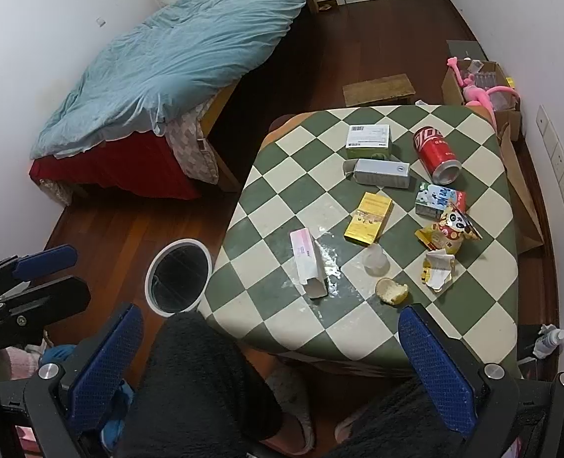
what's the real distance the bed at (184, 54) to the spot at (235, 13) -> 47.1 cm or so.
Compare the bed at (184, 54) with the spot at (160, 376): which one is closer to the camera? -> Pretty sure it's the spot at (160, 376).
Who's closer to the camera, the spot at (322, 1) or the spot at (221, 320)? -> The spot at (221, 320) is nearer the lens.
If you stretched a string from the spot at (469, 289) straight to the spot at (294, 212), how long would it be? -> approx 36.1 cm
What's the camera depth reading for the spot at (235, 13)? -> It's roughly 127.3 cm from the lens.
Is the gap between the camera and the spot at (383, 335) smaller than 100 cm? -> yes
